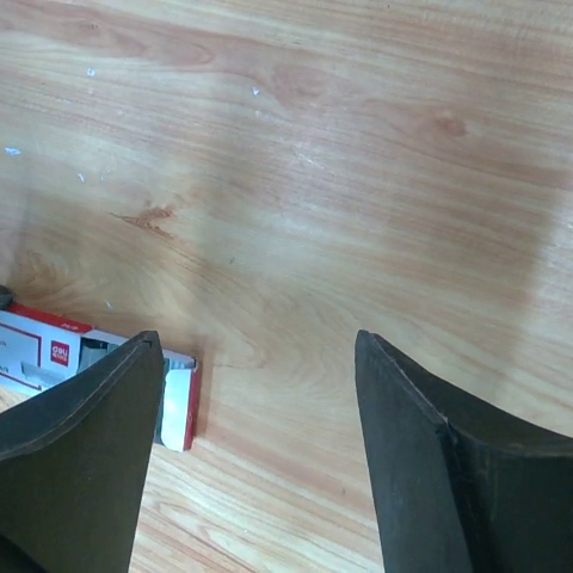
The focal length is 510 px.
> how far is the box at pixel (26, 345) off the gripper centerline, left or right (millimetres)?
96 millimetres left.
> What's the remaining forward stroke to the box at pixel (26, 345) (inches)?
Approximately 1.6 inches.
